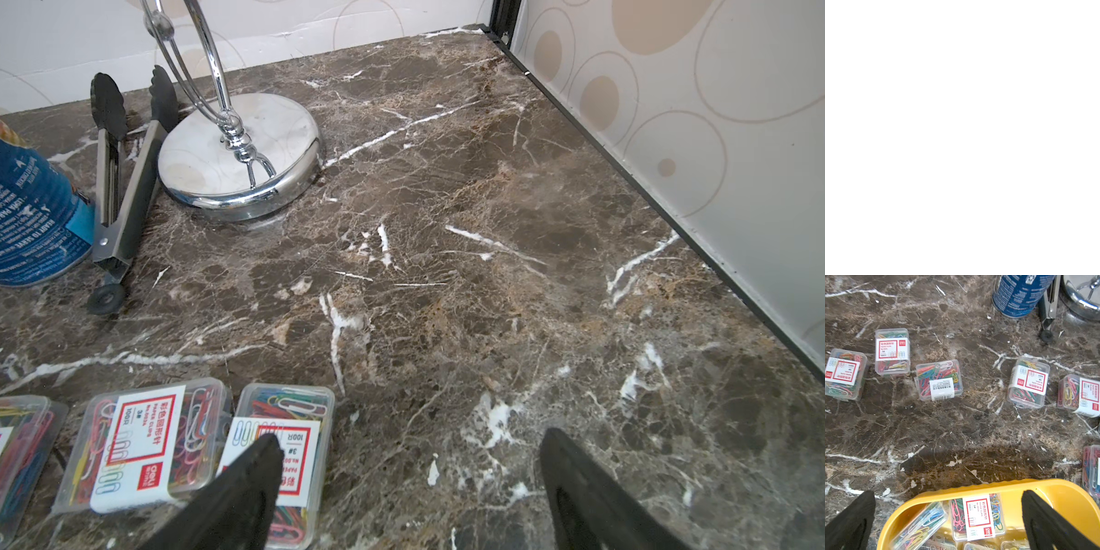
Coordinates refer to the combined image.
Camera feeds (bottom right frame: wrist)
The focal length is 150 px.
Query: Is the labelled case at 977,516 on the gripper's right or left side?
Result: right
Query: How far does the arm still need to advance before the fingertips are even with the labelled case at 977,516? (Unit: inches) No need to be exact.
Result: 2 in
